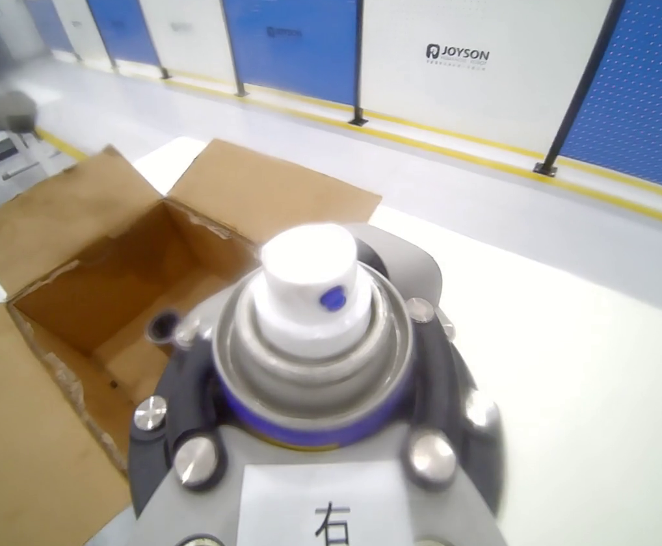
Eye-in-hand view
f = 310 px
Query: For this image, determine the depth of the spot at (x=565, y=500). Roughly is fine. Spell it out.
Result: thirty-three centimetres
Query: For my depth test, please say which of the spot at (x=460, y=119) and the spot at (x=512, y=497) is the farther object.
Result: the spot at (x=460, y=119)
Query: From where this photo was taken, how far away is the spot at (x=117, y=379)? Roughly is fine. Spell it out.
Result: forty-four centimetres
Query: which is deeper the spot at (x=524, y=459) or the spot at (x=633, y=143)
Result: the spot at (x=633, y=143)
